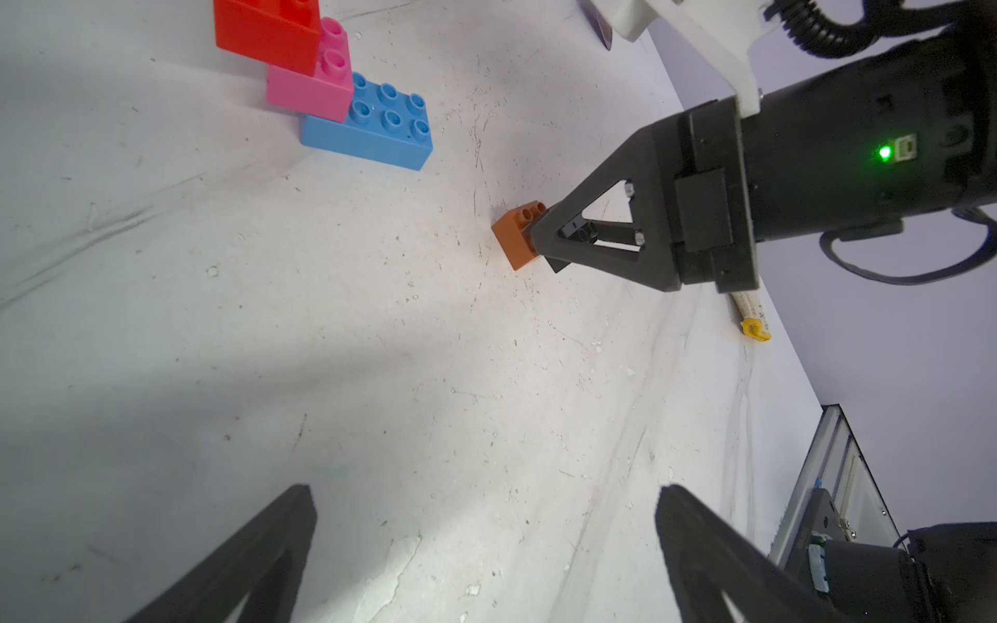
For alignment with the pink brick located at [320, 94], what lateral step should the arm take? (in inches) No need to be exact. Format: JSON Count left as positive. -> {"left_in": 3}
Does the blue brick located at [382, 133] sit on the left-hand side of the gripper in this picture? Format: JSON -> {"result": true}
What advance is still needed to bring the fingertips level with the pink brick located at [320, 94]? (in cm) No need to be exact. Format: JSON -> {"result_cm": 11}
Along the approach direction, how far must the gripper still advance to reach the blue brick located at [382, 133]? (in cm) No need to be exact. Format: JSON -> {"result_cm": 13}
